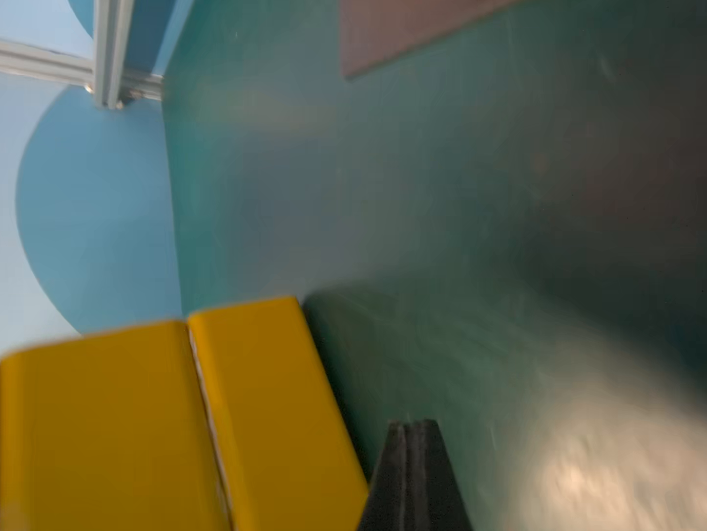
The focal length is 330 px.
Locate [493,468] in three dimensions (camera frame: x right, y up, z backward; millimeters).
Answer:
(61, -81, -135)

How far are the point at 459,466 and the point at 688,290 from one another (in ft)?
0.38

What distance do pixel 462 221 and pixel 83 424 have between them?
206 millimetres

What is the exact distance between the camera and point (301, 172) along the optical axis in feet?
0.83

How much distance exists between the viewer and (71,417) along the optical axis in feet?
0.60

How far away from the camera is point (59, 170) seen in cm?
62.6

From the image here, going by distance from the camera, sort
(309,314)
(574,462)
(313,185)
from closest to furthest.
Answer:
(574,462) < (313,185) < (309,314)

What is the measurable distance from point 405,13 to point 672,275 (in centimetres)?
15.1

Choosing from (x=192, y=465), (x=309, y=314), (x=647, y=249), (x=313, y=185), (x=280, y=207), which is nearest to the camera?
(x=647, y=249)

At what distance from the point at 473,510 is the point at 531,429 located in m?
0.05

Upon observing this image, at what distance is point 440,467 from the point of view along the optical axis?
7.4 centimetres

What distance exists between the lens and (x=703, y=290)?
7.6cm

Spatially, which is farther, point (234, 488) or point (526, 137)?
point (234, 488)

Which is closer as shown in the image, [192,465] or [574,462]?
[574,462]

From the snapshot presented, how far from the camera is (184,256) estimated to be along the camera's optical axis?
0.60 m

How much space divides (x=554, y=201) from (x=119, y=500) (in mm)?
225

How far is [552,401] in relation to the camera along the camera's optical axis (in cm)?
11.1

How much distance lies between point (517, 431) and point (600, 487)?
0.03m

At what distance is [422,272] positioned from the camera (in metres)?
0.16

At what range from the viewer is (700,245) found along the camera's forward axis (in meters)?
0.08

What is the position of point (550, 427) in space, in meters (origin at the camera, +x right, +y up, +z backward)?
(0.073, -0.056, -0.113)

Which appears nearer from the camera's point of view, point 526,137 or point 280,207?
point 526,137

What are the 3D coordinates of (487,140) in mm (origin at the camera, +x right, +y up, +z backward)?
(54, 47, -125)
